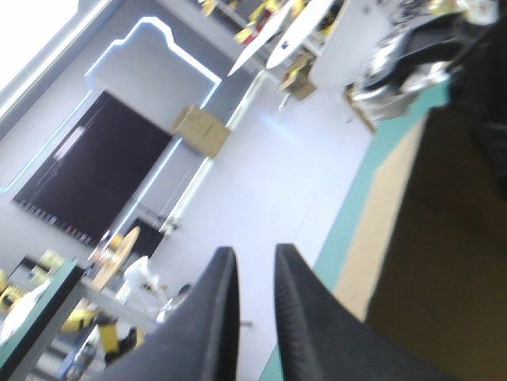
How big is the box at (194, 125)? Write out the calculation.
Actual size ≈ 59.3 cm
Endpoints: (179, 115), (222, 144)
Size in the image = √((222 − 179)² + (144 − 115)²) = 52 px
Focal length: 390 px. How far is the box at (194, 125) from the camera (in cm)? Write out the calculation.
Distance from the camera = focal length × actual size / size in the image = 390 × 59.3 / 52 = 444.8 cm
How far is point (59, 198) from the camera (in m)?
4.00
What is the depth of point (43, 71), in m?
3.98
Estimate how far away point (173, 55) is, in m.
4.57
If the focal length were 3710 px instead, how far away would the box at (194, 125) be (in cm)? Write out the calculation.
Distance from the camera = focal length × actual size / size in the image = 3710 × 59.3 / 52 = 4230.8 cm
